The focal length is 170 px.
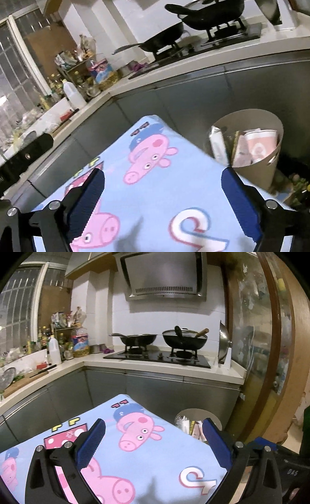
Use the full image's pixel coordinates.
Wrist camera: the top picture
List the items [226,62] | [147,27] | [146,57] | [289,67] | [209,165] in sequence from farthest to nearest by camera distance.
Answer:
[146,57] > [147,27] > [226,62] > [289,67] > [209,165]

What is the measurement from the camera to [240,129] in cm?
47.1

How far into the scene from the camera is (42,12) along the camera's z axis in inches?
42.60

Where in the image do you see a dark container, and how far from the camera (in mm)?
(297,180), 537 mm

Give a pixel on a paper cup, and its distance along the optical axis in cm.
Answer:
[260,146], 34.8 cm

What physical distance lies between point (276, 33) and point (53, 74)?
163.4 centimetres

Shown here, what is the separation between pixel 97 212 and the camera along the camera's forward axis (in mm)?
373

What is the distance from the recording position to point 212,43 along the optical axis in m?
0.665

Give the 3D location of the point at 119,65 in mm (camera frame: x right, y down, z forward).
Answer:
(-325, -545, 1419)

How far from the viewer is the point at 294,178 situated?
55.5 centimetres

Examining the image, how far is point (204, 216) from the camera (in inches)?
9.74

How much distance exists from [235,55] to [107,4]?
1246 mm

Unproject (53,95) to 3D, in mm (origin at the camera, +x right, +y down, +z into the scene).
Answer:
(-931, -279, 1314)

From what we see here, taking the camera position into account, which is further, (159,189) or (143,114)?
(143,114)

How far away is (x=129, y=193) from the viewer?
0.379m

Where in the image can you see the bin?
(267, 163)

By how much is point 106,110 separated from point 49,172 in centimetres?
53.6

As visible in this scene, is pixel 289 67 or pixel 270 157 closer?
pixel 270 157

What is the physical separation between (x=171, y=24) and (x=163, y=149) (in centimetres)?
102.3

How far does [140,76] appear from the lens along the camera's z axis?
0.912m

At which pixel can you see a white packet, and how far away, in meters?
[217, 143], 0.397 meters
